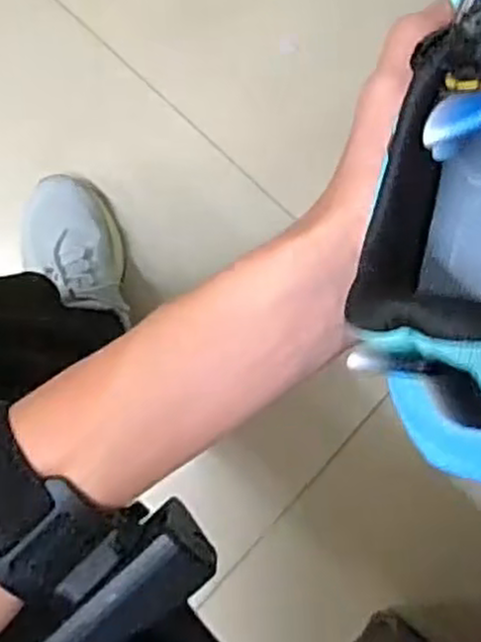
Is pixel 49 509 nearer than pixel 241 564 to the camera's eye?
Yes

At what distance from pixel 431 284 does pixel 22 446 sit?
15.0 cm

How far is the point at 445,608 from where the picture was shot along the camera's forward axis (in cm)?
85.7

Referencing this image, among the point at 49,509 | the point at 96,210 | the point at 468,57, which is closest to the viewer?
the point at 468,57

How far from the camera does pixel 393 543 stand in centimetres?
86.7

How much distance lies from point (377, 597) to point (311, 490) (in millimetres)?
140

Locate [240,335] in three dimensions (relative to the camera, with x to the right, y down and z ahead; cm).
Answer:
(0.1, 0.4, 26.4)

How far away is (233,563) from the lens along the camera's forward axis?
858 mm

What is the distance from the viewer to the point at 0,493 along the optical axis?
0.26m

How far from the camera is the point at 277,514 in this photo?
34.10 inches

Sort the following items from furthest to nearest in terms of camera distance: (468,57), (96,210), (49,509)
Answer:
(96,210), (49,509), (468,57)

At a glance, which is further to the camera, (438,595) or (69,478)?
(438,595)

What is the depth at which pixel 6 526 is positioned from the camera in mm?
259

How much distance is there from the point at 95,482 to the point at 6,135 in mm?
737

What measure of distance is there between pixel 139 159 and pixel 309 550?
1.621 ft

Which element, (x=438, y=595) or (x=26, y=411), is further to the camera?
(x=438, y=595)

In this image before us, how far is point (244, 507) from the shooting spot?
2.819ft

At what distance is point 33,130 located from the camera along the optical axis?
898 millimetres

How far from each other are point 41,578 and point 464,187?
0.20m

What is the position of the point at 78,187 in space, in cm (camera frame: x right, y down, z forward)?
(-18.5, -15.7, 85.1)

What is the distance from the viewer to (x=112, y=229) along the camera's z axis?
85.6 cm

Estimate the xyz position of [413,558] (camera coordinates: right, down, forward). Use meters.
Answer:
(0.198, 0.264, 0.864)

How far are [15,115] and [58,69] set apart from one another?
0.08 meters
